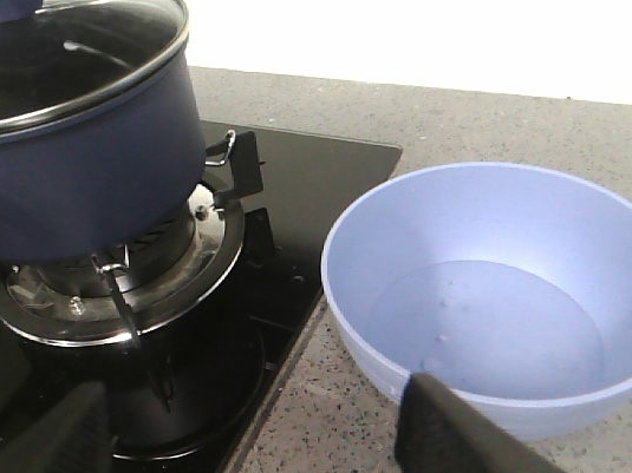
How far to the side of the end effector does the pot near (47,130) lie? Answer: left by 89 mm
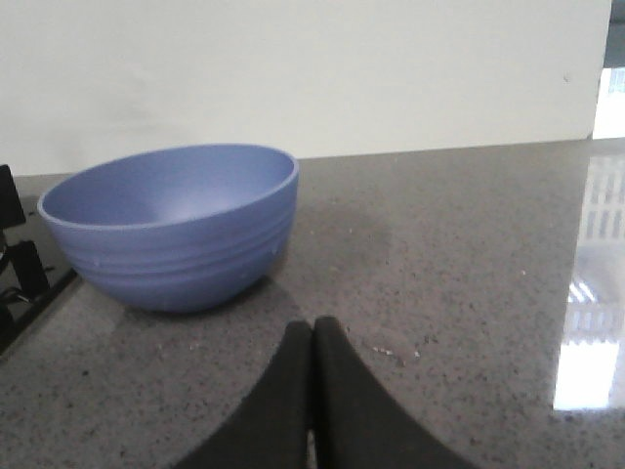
How far to the side of the end effector does the light blue bowl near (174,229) lie? Answer: left by 65 mm
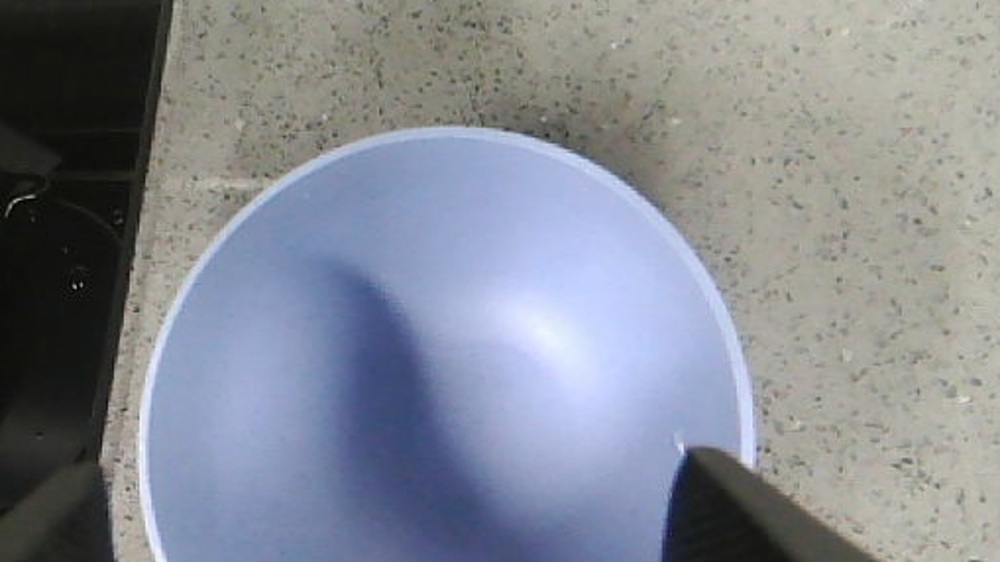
How far to the side of the end effector does the light blue bowl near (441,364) lie? Answer: right by 15 mm
